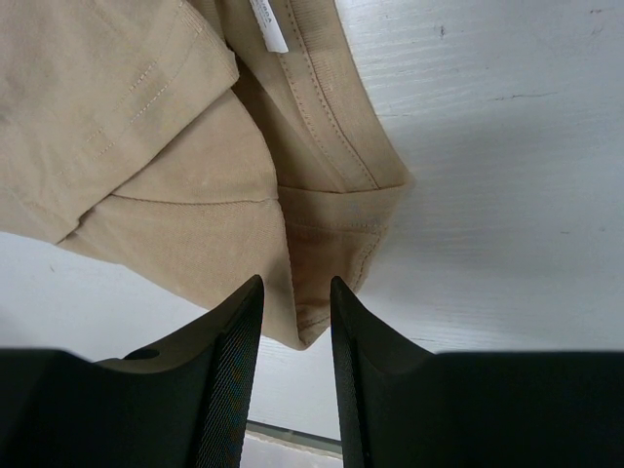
the small white label located at 269,24 distance from lens: 11.4 cm.
distance camera to the table located at 507,147: 13.5 cm.
the tan t-shirt located at 175,166 distance from viewpoint: 15.9 cm.
distance camera to the point at 588,156: 12.8 cm.
Distance (the small white label located at 269,24, the table located at 507,147): 9.1 cm.
the point at 347,133 depth (from camera): 14.9 cm.
